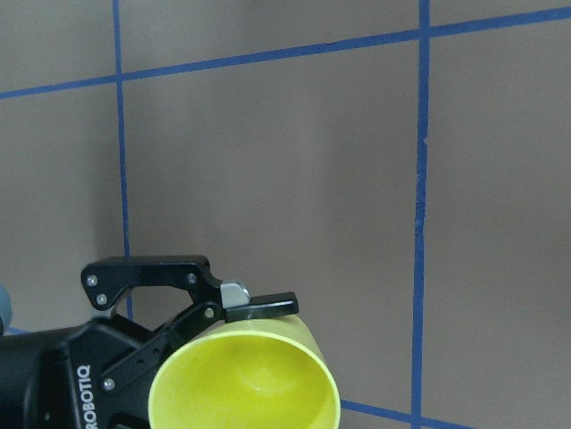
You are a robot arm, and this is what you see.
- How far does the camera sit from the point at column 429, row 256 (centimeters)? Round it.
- ~42 centimeters
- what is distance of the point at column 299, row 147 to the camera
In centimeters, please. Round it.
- ~47 centimeters
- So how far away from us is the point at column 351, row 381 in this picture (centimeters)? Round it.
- ~47 centimeters
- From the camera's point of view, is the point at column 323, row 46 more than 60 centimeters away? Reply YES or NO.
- NO
